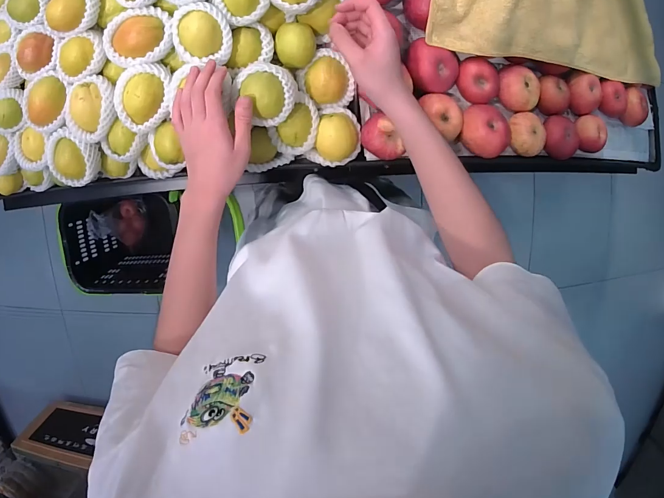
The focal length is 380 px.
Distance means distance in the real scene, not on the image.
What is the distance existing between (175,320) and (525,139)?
595mm

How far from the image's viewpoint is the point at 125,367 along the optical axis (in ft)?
1.155

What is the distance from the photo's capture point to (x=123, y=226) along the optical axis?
1.353 meters

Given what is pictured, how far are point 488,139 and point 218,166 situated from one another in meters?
0.395

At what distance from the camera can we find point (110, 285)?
1.198m

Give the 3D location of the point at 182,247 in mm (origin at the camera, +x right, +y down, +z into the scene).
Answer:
(-184, -1, 436)

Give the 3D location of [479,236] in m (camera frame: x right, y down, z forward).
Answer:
(0.179, -0.013, 0.426)

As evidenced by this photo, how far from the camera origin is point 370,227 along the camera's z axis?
423mm

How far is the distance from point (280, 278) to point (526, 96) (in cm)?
49.8

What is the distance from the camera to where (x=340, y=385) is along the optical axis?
0.836ft

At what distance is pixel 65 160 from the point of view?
0.450 m

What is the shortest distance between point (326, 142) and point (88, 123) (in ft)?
1.144

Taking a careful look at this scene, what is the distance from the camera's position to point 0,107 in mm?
384

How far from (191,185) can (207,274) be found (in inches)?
4.43

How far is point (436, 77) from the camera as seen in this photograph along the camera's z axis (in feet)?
1.675

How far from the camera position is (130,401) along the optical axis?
29.8cm

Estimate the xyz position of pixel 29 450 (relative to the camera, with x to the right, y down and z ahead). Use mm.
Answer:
(-1371, 1009, 1151)
